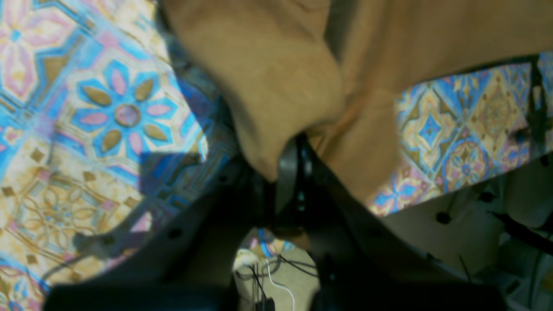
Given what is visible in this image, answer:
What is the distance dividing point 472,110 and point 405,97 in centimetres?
11.9

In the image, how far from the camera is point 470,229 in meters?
1.638

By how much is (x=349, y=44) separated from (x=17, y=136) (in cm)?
24.3

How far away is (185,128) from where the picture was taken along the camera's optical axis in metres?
0.189

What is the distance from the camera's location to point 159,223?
0.193 meters

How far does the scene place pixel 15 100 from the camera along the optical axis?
15.0 cm

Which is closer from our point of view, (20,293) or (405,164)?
(20,293)

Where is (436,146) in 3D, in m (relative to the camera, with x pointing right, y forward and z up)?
(0.197, 0.294, 0.014)

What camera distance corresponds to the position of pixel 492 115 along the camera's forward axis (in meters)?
0.321

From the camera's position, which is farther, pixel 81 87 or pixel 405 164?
pixel 405 164

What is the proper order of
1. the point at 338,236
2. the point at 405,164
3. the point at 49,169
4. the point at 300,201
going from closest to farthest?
1. the point at 338,236
2. the point at 300,201
3. the point at 49,169
4. the point at 405,164

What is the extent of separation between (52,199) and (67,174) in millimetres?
21

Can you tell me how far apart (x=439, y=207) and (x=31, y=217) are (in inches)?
71.83

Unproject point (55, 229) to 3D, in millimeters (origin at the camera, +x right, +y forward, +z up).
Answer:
(-163, 167, -52)

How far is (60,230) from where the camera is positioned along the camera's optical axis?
0.168 meters

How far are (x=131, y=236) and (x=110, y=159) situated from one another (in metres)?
0.063

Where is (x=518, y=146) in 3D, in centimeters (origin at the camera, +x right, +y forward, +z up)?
(35.9, 34.8, 1.7)

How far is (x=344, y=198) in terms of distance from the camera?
0.251ft

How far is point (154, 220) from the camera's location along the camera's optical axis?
191 millimetres

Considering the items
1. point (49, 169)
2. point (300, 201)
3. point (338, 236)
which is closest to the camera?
point (338, 236)

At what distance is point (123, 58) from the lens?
167mm

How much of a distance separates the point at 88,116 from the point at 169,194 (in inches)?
3.12
